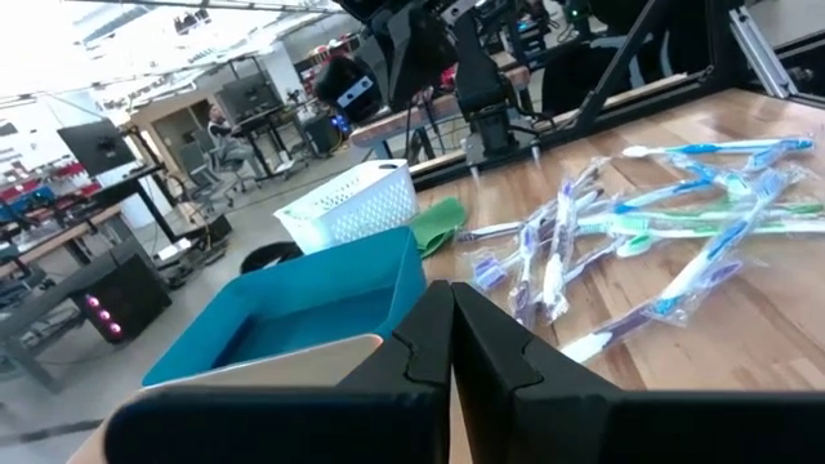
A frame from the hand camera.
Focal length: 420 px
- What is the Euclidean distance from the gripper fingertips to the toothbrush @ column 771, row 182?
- about 15.3 inches
